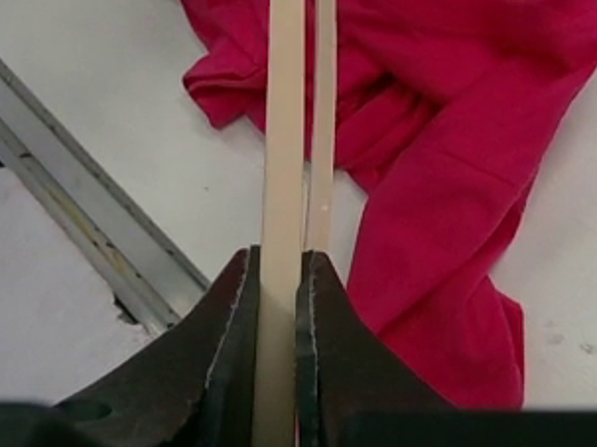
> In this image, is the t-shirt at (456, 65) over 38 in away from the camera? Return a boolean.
false
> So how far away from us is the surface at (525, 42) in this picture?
Roughly 15.3 in.
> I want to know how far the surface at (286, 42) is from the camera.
Looks like 5.9 in.
